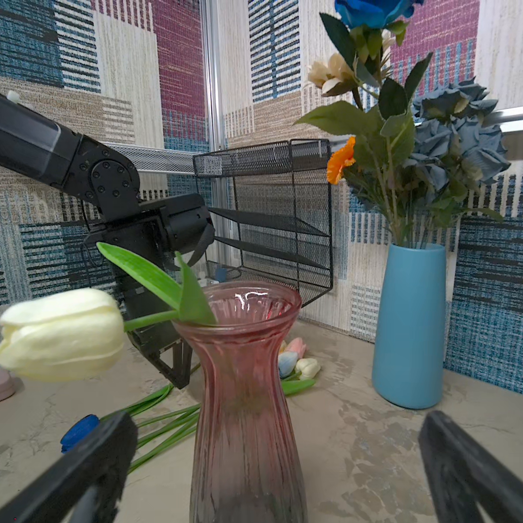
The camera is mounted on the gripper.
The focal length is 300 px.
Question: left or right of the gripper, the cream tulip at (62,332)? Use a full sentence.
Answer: Measured against the claw, the cream tulip at (62,332) lies left.

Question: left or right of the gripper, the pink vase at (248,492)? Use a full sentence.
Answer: Measured against the claw, the pink vase at (248,492) lies left.

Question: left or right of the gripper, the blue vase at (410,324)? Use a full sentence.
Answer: Measured against the claw, the blue vase at (410,324) lies right.

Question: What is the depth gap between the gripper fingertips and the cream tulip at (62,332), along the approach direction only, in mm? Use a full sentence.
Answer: To be level with the cream tulip at (62,332), the gripper must still advance 30 millimeters.

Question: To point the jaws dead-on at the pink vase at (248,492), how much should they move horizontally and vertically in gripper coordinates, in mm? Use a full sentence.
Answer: In the gripper's frame, pointing the fingers straight at the pink vase at (248,492) calls for a shift of 19 millimeters left and 149 millimeters down.

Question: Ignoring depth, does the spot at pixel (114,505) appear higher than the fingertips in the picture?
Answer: No.

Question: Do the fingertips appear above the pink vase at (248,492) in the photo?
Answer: Yes.

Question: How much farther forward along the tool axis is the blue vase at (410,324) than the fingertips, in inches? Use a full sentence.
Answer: Measured along the approach axis, the fingertips are short of the blue vase at (410,324) by 10.3 inches.

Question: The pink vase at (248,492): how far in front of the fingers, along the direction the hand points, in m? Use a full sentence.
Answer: Only counting the approach direction, the pink vase at (248,492) is forward of the fingertip plane by 0.061 meters.

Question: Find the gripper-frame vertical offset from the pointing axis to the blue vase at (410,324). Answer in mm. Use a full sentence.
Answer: The gripper's vertical error to the blue vase at (410,324), expressed in its own frame, is 166 millimeters down.

